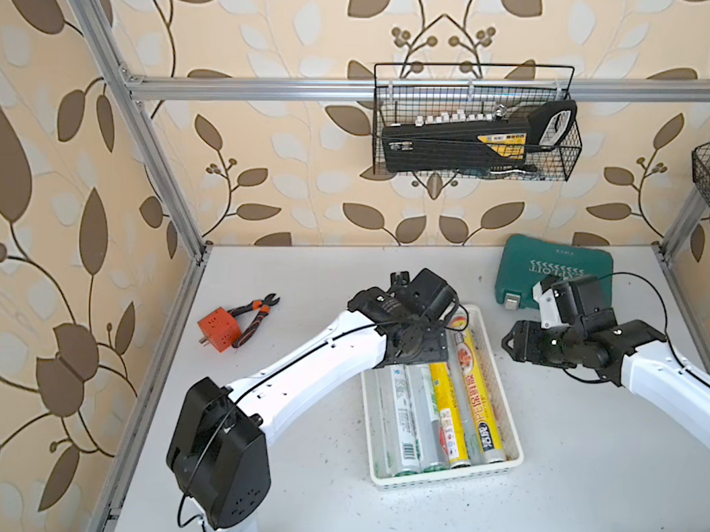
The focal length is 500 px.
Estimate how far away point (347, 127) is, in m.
1.01
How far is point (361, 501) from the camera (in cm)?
85.5
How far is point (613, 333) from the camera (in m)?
0.63
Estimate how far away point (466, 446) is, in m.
0.84
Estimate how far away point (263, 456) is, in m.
0.46
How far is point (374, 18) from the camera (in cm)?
84.9
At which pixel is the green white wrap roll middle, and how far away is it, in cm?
(381, 416), 89.1 cm
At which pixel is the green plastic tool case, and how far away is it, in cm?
(523, 262), 115.5 cm
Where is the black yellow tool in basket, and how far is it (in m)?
(505, 138), 0.823 m
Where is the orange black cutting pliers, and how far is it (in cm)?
(263, 307), 110.1 cm
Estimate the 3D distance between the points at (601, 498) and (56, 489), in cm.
89.8
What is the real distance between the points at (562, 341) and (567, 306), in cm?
6.5
